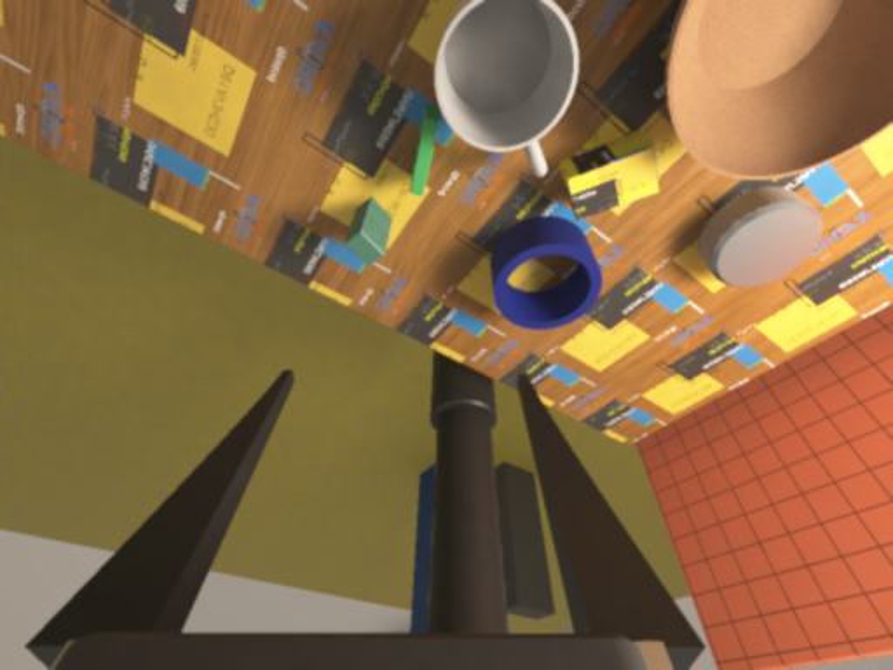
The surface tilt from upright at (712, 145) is 26°.
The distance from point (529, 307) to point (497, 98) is 7 in.
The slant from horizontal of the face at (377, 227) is 90°.
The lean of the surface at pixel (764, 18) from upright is 90°.
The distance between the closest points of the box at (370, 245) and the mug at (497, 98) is 4 in.
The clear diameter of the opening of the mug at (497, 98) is 3 in.
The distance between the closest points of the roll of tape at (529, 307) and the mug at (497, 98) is 2 in.
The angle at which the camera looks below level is 47°.
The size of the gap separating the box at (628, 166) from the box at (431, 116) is 4 in.
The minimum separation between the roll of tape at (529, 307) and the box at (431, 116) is 3 in.
